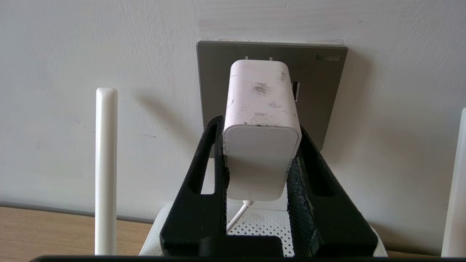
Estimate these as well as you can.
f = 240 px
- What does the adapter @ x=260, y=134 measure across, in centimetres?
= 2.9
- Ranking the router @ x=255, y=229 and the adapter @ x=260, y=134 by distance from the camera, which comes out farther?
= router
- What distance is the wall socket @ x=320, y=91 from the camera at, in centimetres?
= 13.7
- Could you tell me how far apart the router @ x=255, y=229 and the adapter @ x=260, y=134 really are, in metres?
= 0.136
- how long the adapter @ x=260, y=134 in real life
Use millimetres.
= 70
